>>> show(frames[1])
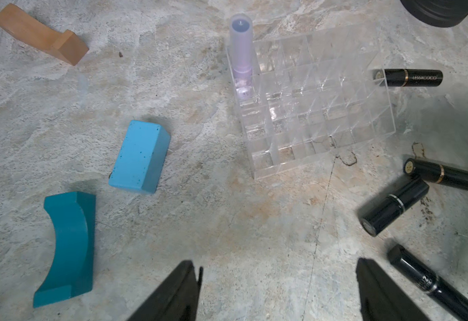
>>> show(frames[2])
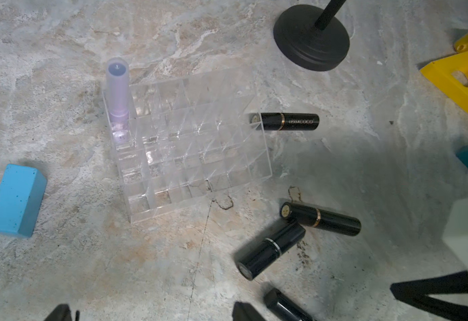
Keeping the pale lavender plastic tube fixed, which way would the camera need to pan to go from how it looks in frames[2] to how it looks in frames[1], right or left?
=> left
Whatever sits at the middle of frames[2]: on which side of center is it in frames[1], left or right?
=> right
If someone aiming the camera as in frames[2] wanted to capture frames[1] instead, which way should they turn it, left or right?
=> left
